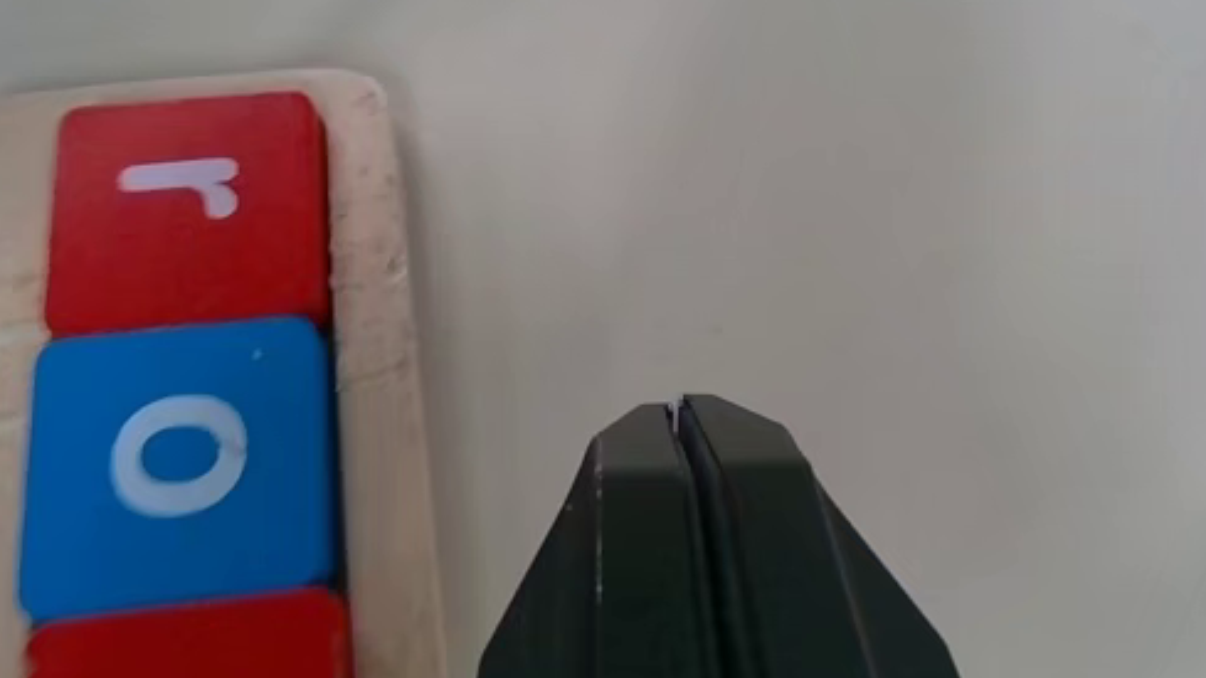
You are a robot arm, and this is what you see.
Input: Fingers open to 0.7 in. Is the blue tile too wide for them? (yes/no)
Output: yes
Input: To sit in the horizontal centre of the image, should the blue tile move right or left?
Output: right
